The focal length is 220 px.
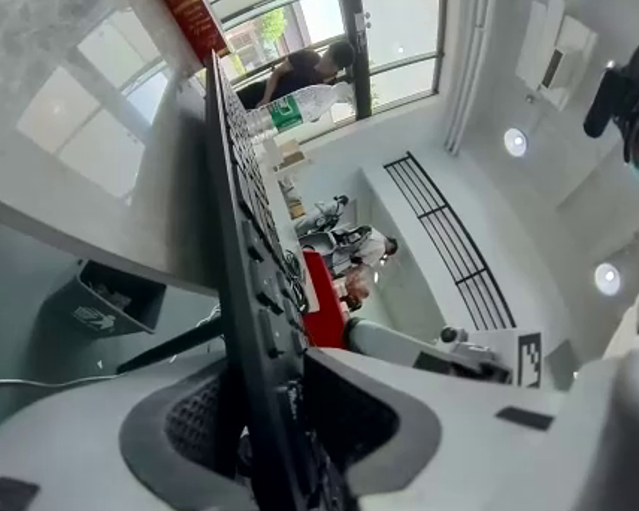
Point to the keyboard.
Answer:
(248,301)

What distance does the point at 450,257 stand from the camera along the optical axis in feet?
13.93

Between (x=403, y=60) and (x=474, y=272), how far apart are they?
407.2 cm

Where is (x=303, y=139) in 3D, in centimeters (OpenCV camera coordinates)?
(-24.4, -222.6, 403.2)

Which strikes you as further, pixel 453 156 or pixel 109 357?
pixel 453 156

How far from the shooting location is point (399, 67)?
11.026 ft

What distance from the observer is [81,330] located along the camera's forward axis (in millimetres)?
450

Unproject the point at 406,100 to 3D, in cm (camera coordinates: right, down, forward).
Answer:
(190.6, -308.3, 402.1)

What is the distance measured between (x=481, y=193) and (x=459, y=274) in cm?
191.3

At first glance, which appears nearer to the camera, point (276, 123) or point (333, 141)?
point (276, 123)

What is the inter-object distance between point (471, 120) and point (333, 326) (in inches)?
227.39

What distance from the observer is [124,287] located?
0.56 meters

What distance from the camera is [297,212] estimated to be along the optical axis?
426.7 centimetres

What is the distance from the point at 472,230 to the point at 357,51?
388.0 cm

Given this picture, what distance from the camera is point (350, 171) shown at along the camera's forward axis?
16.048ft

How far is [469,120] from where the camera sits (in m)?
4.38

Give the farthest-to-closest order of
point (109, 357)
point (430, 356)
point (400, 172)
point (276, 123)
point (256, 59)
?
point (400, 172)
point (256, 59)
point (109, 357)
point (276, 123)
point (430, 356)

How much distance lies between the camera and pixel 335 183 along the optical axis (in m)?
5.04
